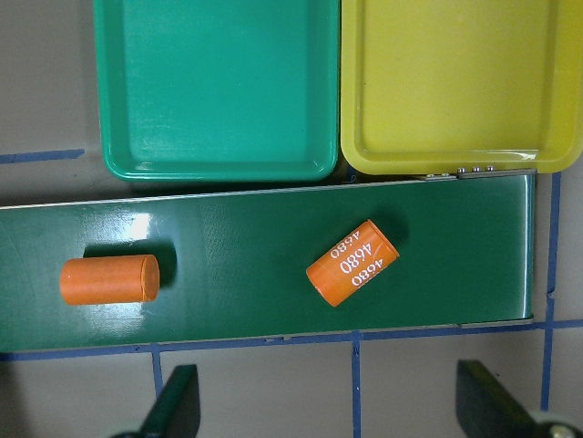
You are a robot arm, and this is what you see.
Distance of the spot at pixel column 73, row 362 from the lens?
51 centimeters
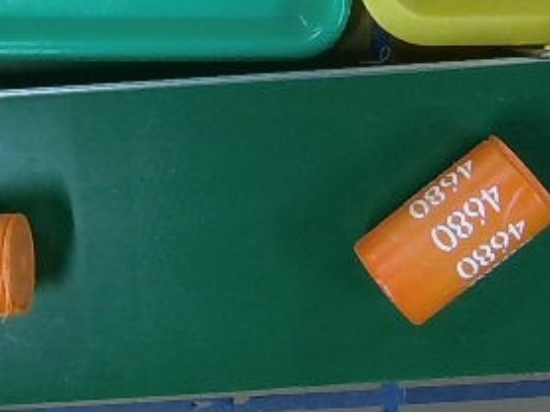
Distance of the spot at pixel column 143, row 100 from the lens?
42 centimeters
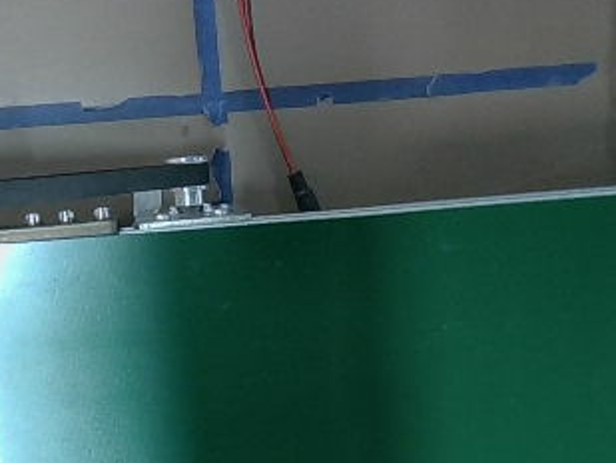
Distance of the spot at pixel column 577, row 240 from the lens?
40 centimeters
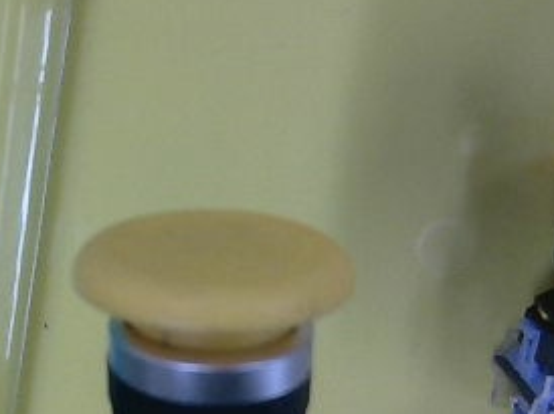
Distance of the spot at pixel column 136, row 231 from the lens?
16 centimeters
